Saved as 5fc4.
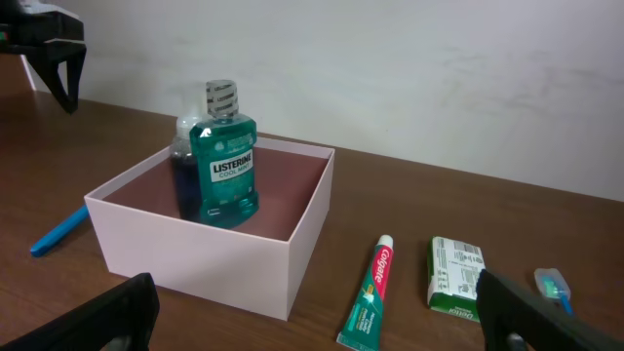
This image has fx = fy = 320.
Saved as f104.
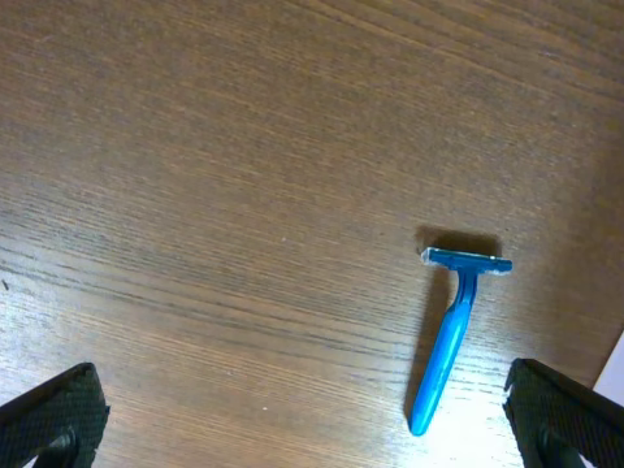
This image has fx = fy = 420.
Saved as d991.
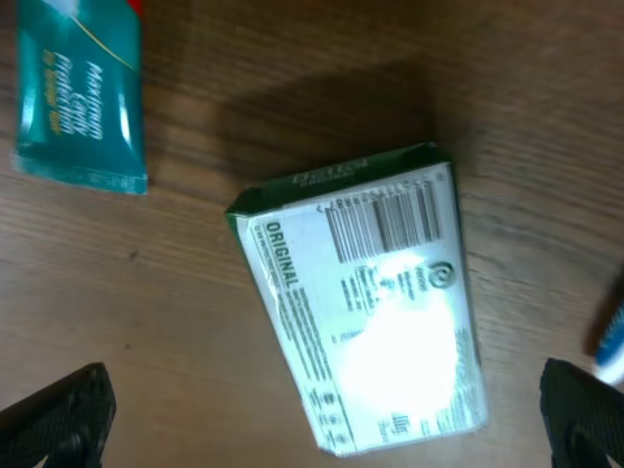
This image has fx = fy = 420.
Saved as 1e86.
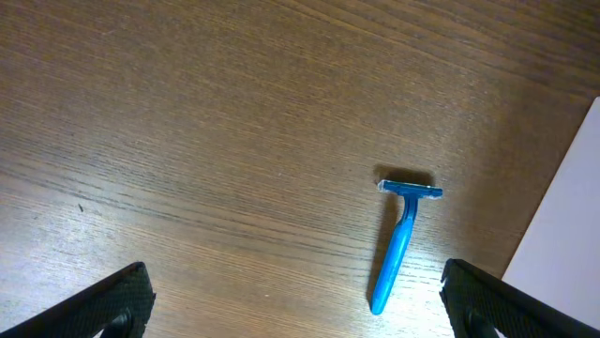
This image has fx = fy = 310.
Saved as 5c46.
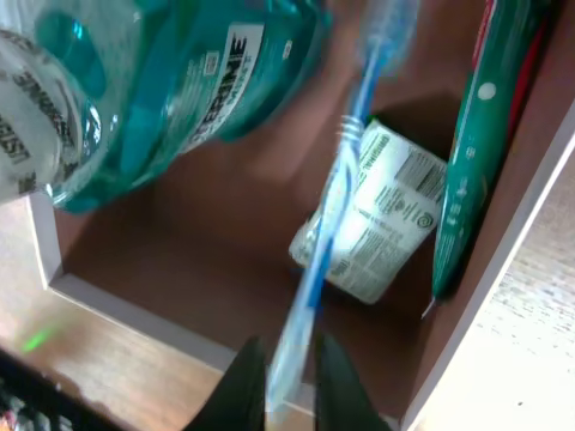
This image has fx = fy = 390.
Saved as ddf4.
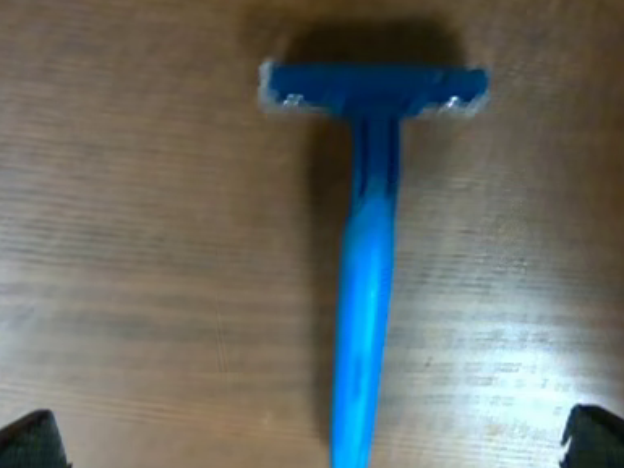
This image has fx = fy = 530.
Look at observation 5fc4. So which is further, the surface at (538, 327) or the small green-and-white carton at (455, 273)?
the small green-and-white carton at (455, 273)
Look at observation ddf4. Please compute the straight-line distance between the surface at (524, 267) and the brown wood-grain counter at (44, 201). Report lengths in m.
around 0.112m
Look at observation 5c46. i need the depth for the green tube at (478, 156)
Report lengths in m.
around 0.147m
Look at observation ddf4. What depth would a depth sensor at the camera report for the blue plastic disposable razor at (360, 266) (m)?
around 0.109m
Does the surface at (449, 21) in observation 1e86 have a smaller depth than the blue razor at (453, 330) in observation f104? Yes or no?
yes
